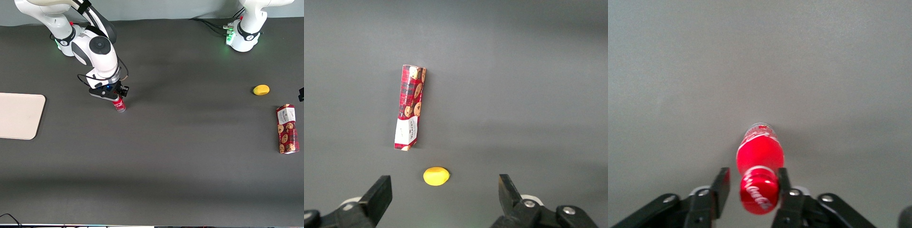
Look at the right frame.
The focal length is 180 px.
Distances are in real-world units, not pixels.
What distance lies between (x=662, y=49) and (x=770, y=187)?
0.880 ft

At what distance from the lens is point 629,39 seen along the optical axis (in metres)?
0.277

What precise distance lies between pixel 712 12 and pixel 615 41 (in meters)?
0.154

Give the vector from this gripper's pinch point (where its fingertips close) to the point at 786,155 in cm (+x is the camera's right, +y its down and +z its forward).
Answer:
(5.0, 1.4, 14.5)

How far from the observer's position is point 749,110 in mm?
293

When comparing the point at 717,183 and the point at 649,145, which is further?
the point at 649,145

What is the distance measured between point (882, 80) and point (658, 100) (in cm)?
36.4

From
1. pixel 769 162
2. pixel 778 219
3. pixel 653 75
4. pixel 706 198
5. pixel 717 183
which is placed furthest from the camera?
pixel 653 75

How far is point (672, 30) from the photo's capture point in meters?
0.279

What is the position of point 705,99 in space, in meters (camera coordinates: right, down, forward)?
(-0.089, -0.023, 0.289)

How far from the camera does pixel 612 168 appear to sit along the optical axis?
0.962ft

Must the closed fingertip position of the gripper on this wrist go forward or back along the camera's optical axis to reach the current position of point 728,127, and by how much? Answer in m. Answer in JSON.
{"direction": "forward", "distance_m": 0.139}

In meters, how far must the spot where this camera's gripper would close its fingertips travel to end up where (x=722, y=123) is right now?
0.153

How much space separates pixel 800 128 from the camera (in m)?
0.298

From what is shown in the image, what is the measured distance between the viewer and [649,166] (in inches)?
11.61

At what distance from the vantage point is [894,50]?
29.6cm

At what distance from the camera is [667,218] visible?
9.7cm

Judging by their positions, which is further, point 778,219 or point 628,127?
point 628,127

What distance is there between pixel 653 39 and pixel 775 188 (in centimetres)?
28.7

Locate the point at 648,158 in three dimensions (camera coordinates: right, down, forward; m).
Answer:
(-0.184, 0.072, 0.294)

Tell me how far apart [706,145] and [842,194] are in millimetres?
244

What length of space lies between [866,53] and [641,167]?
410mm

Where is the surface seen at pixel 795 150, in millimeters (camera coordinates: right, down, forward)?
(55, 59, 300)

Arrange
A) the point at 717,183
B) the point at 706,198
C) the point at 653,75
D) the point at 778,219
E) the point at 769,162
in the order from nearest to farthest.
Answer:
the point at 778,219 → the point at 706,198 → the point at 717,183 → the point at 769,162 → the point at 653,75

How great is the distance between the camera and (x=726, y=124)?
0.962ft

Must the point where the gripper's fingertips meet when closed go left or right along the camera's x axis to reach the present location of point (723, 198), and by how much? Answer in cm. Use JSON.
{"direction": "left", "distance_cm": 1.9}
